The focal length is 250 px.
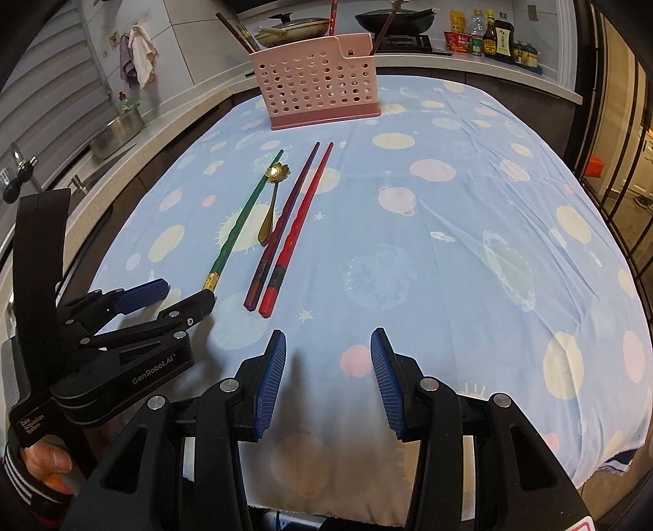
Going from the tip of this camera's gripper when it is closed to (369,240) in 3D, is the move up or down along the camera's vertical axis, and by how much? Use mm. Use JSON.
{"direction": "up", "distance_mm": 62}

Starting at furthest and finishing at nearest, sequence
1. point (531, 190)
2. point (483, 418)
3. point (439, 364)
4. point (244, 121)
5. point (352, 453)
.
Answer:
point (244, 121)
point (531, 190)
point (439, 364)
point (352, 453)
point (483, 418)

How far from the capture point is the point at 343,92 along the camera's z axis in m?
0.317

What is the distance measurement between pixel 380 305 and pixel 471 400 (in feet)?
0.303

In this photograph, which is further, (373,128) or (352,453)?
(373,128)

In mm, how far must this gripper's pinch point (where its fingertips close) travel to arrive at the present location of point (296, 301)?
51

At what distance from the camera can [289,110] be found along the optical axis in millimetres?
345

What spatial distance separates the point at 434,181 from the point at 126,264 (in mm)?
366

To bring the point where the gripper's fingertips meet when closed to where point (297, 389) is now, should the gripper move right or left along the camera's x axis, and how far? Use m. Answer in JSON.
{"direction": "left", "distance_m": 0.019}

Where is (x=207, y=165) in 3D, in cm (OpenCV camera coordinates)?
(-19.0, -17.2, 34.1)

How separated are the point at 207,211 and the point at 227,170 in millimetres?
87

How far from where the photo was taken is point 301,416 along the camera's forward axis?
12.5 cm

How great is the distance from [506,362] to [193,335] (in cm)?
21.6

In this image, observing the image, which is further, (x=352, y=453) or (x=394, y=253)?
(x=394, y=253)

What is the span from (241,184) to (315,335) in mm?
213

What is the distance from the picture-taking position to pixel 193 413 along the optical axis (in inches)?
2.62

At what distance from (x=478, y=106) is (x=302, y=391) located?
21.71 inches

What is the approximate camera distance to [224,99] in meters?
0.650

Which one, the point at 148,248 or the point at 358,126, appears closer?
the point at 148,248

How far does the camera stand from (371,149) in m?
0.276

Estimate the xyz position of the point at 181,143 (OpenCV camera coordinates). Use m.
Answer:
(-0.388, -0.345, 0.522)

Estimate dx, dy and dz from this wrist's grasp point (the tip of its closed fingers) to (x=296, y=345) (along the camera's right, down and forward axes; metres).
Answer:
(-0.021, 0.008, 0.023)

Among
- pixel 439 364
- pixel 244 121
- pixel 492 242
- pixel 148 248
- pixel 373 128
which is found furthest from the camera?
pixel 244 121

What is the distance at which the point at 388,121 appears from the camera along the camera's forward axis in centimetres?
32.4

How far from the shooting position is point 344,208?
218 millimetres

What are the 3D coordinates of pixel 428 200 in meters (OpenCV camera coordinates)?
(0.090, -0.066, 0.208)

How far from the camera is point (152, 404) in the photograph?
0.061m
